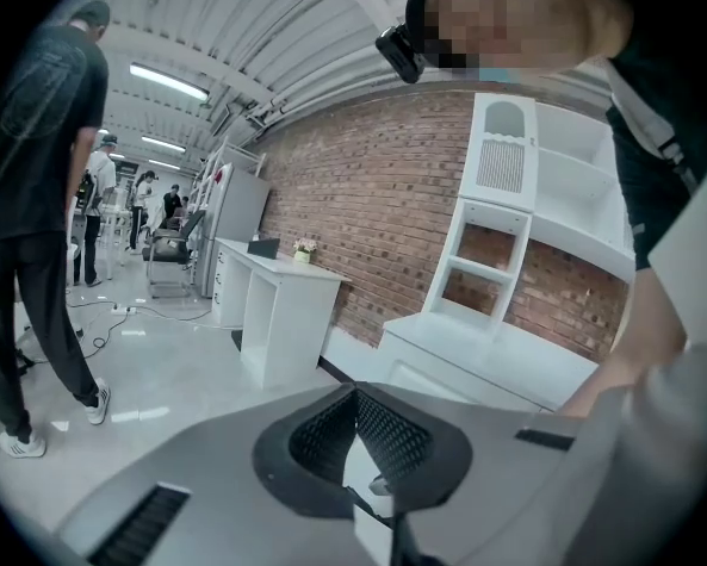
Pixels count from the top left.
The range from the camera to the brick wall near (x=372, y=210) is 4.0 ft.
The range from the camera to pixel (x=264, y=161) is 7.4 ft.
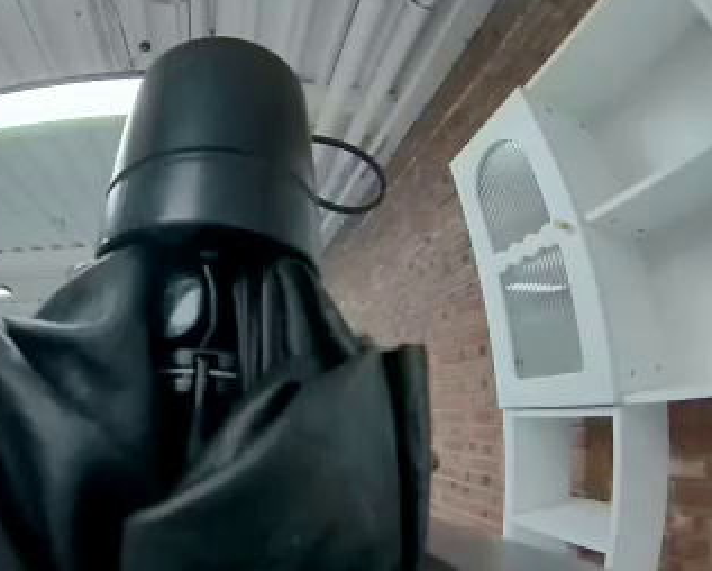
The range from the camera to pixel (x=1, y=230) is 6.5 ft.
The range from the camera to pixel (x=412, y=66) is 4.8 ft.
